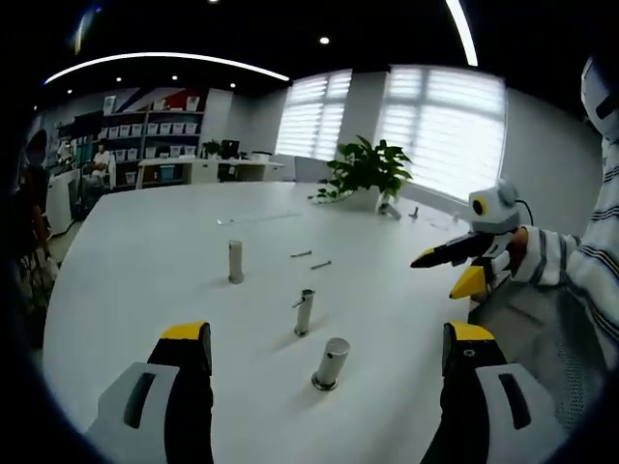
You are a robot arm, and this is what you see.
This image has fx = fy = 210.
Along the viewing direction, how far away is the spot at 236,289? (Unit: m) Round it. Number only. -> 0.28
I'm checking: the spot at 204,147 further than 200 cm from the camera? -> Yes.
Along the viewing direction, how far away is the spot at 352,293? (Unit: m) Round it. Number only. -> 0.33
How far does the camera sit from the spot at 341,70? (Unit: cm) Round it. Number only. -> 279
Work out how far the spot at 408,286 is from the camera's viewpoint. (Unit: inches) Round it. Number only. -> 15
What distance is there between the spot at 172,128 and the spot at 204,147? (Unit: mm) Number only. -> 1985
